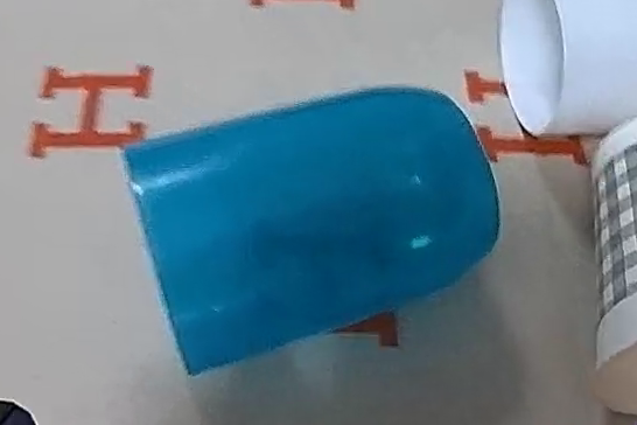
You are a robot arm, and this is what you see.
A sideways reach starts at the blue plastic cup at 288,224 and ends at the white cup at 594,50. Which image direction is that, right or left?
a: left b: right
b
If the arm on the image's right takes whichever of the two is further right, which does it take, the white cup at 594,50 or the blue plastic cup at 288,224?
a: the blue plastic cup b: the white cup
b
